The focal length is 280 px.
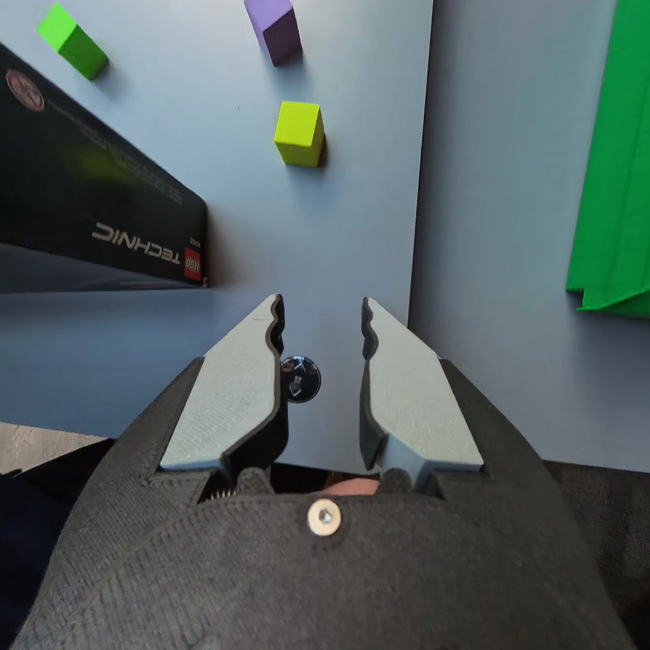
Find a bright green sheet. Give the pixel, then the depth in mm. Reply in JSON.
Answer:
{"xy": [622, 157], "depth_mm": 196}

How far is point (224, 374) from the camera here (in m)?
0.086

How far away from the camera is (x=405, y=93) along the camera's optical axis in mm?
195

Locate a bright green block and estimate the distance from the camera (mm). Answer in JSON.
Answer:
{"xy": [73, 41], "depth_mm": 206}

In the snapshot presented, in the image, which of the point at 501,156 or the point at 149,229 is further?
the point at 501,156

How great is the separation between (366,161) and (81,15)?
26.8cm

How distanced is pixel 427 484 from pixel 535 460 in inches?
1.00

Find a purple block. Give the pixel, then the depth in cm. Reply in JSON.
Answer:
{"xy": [275, 29], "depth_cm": 18.4}

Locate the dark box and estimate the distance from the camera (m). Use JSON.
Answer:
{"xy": [82, 182], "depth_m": 0.118}

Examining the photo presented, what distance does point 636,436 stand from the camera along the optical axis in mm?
236

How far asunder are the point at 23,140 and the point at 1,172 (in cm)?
1.6

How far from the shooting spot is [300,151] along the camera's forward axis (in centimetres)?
18.7

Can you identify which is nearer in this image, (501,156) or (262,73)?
(262,73)

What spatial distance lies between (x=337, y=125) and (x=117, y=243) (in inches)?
6.52

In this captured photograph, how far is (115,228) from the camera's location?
0.133m

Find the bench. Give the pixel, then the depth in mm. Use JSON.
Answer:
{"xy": [350, 228], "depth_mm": 201}

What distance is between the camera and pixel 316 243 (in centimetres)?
20.4

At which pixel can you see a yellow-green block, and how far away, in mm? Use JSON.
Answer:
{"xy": [298, 134], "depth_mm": 179}

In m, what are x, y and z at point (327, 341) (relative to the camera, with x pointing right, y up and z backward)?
(0.002, -0.013, -0.203)

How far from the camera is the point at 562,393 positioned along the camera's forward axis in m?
0.242

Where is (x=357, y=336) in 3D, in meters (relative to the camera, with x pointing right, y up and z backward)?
(0.023, -0.008, -0.200)

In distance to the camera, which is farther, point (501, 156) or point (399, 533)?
point (501, 156)

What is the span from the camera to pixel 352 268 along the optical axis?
0.201 m
